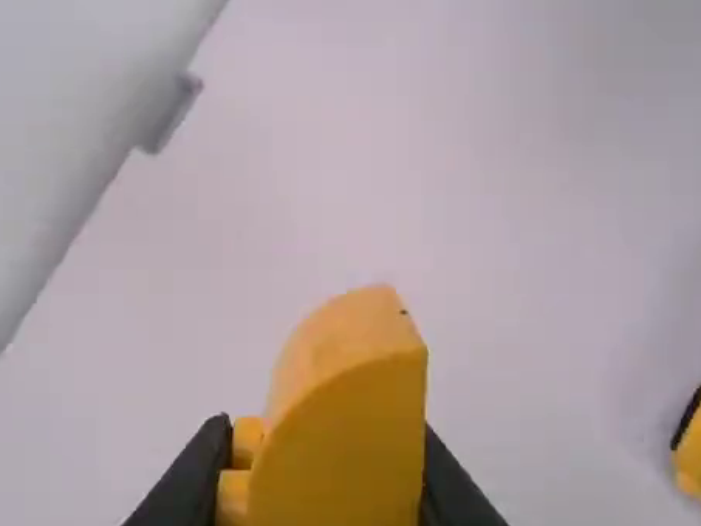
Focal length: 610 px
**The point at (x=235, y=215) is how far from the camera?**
Its depth is about 37.3 centimetres.

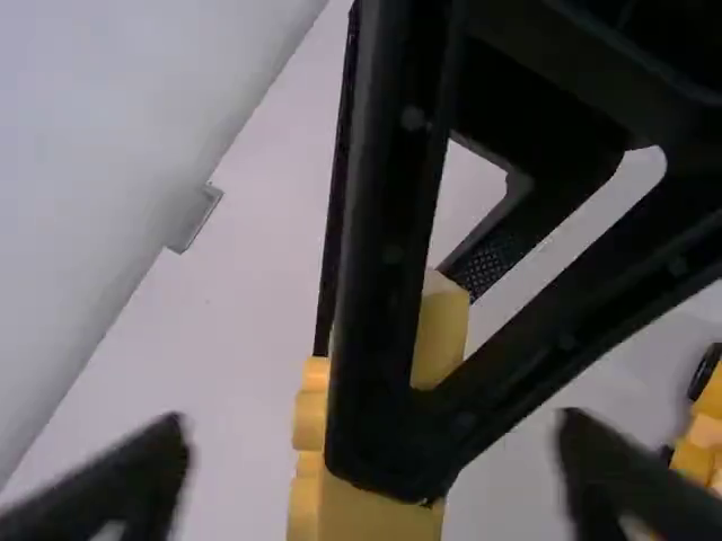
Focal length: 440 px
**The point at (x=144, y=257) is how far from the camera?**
Its depth is about 40.3 centimetres.

